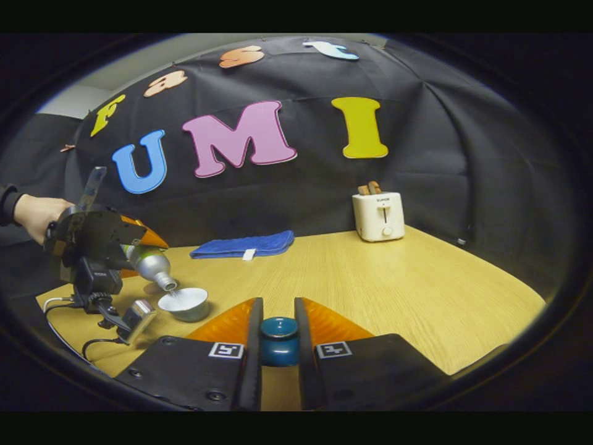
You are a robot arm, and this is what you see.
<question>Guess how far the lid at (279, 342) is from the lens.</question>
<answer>9.2 cm</answer>
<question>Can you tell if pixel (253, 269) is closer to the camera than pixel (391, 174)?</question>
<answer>yes</answer>
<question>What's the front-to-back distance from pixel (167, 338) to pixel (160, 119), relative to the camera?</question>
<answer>52.4 cm</answer>
